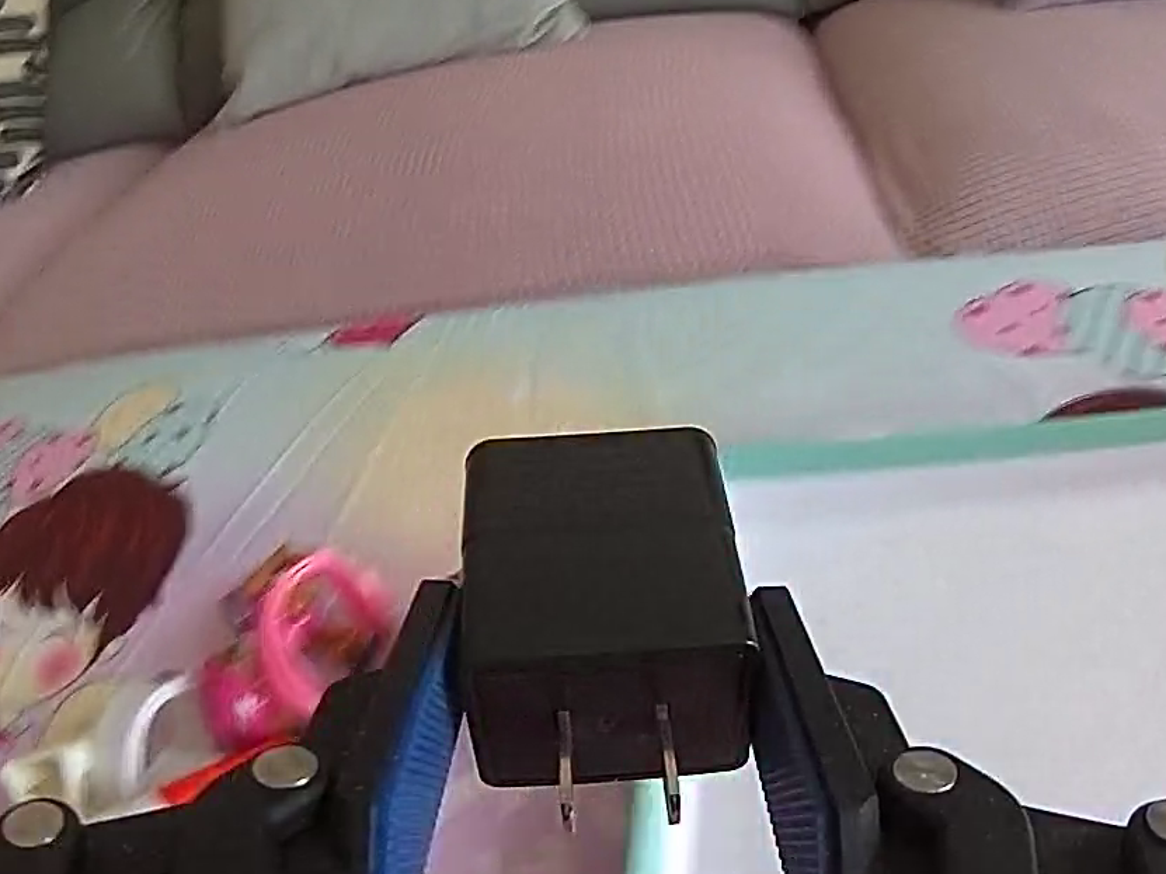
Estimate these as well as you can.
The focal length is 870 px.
### Jaw opening for the black plug adapter at pixel 605,602 (mm)? Reply in plain English.
Edge to edge, the black plug adapter at pixel 605,602 spans 36 mm.

### The black plug adapter at pixel 605,602 is how far from the camera (mm)? Reply in plain English.
The black plug adapter at pixel 605,602 is at a depth of 107 mm.

